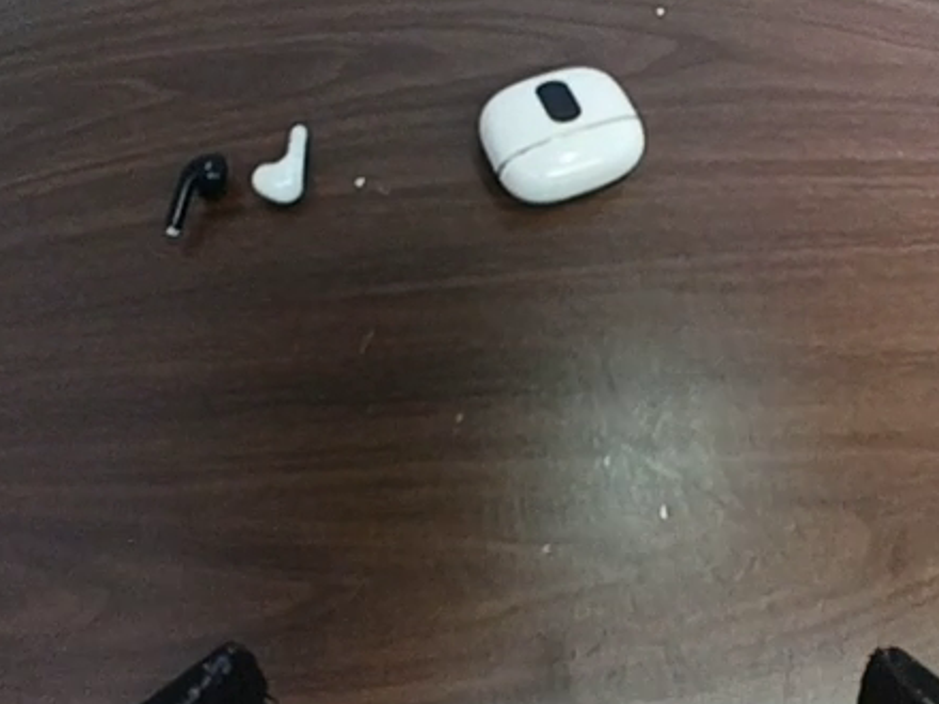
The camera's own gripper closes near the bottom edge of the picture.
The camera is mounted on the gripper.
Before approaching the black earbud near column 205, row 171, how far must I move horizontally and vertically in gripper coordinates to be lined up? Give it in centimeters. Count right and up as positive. (-12.4, 4.3)
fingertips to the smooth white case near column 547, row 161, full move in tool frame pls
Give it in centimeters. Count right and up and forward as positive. (-0.5, 4.1, 16.8)
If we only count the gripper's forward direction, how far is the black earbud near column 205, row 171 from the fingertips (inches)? 6.5
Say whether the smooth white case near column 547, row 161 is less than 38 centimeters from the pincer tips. Yes.
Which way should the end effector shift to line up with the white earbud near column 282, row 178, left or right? left
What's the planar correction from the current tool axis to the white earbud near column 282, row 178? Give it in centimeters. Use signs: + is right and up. (-9.5, 3.8)
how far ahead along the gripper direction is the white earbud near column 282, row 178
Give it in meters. 0.167
